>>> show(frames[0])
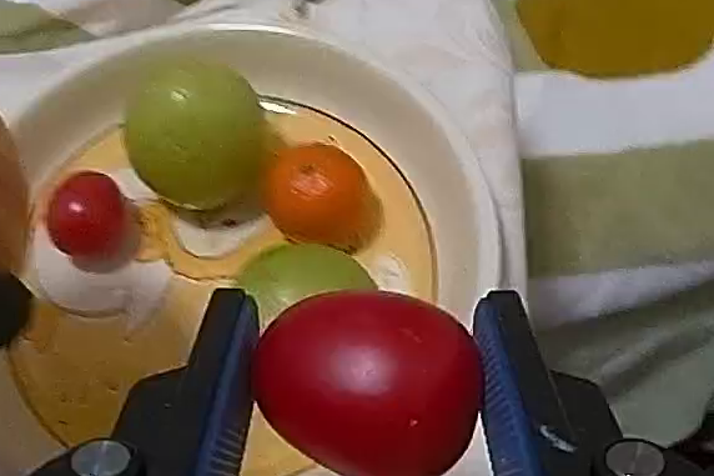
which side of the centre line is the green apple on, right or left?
Left

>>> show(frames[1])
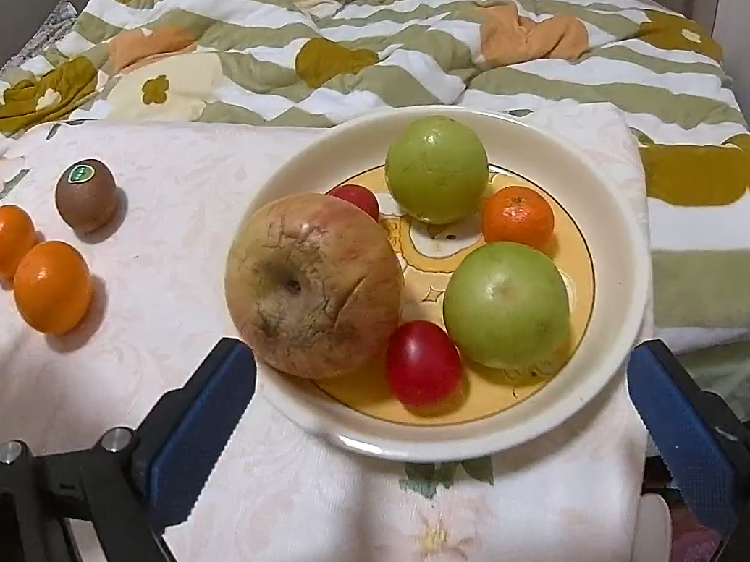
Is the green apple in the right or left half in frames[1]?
Right

